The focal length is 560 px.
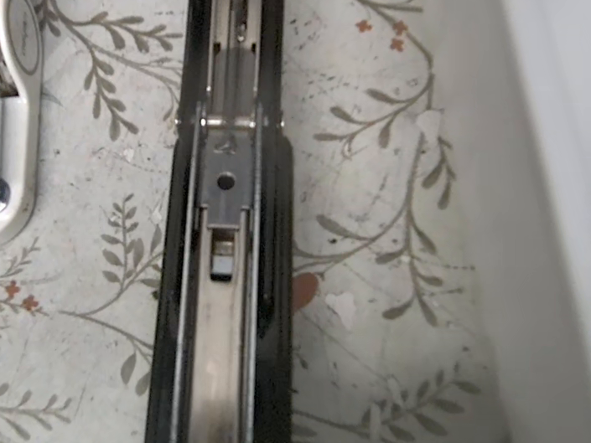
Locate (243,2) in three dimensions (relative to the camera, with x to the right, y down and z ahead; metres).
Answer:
(-0.014, -0.049, 0.137)

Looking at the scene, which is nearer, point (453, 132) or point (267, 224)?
point (267, 224)

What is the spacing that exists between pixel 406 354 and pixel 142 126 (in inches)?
3.57

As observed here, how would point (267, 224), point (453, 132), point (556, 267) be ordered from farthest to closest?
point (453, 132) → point (267, 224) → point (556, 267)

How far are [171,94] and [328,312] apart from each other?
7.3 centimetres

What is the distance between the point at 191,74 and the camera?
0.432ft

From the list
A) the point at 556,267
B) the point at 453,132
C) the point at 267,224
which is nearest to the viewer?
the point at 556,267

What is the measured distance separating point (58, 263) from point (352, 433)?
0.09m

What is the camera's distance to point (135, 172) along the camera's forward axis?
0.15 meters

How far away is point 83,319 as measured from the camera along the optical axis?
0.14 metres

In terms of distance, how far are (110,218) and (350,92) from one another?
7.4 centimetres

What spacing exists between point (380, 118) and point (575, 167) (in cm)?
7.9

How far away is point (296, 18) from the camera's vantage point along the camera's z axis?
168mm

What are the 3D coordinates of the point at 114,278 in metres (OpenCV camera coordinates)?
(-0.049, 0.014, 0.144)

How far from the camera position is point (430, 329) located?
145 millimetres

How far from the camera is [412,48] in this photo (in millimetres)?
167

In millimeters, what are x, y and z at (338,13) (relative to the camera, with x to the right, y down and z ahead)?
(10, -56, 169)

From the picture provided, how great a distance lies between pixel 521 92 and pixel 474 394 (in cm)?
7.6

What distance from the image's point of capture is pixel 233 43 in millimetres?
134

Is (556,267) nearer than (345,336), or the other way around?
(556,267)

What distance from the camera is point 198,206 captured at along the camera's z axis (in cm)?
12.1

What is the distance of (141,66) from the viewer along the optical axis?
16.2 cm
